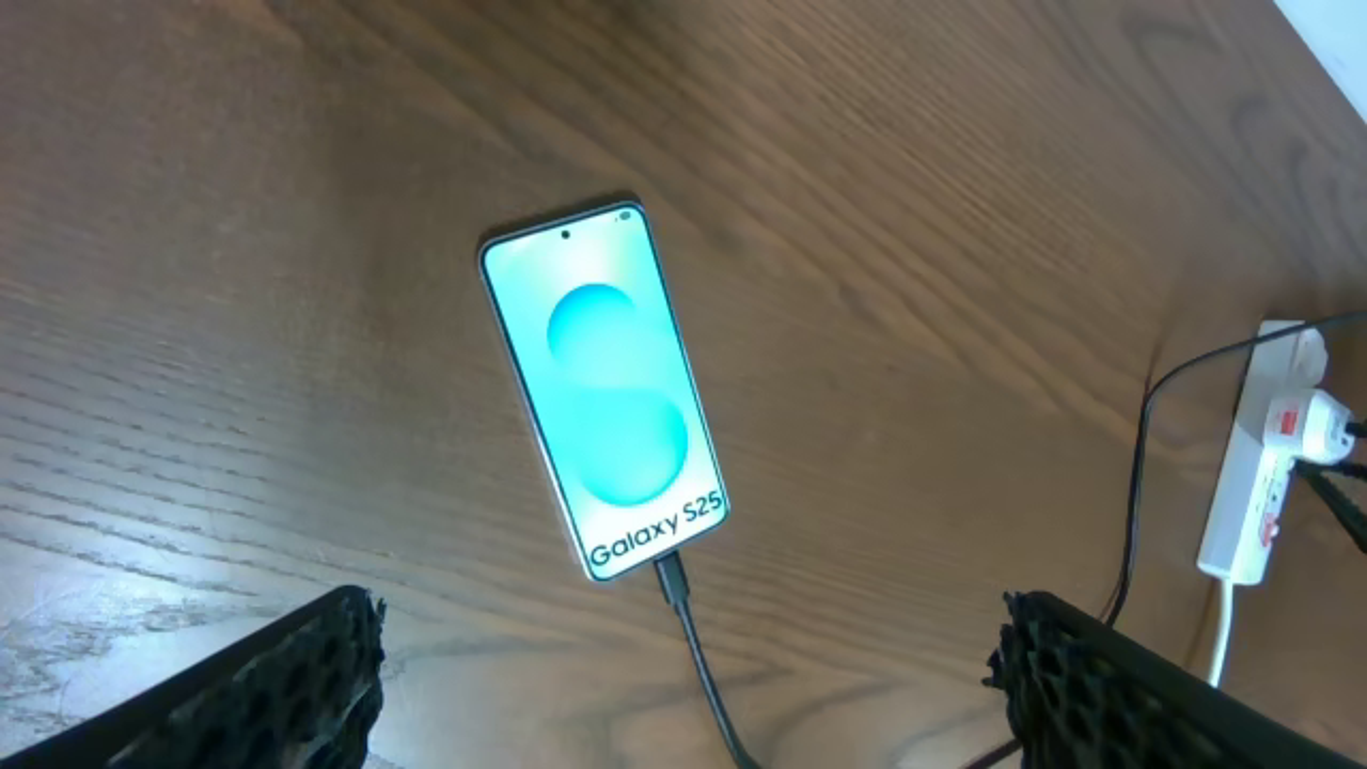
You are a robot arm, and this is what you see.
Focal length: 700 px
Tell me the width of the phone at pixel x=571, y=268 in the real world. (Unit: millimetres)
68mm
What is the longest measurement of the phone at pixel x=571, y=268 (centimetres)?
14.3cm
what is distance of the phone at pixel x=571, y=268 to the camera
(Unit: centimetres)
26.7cm
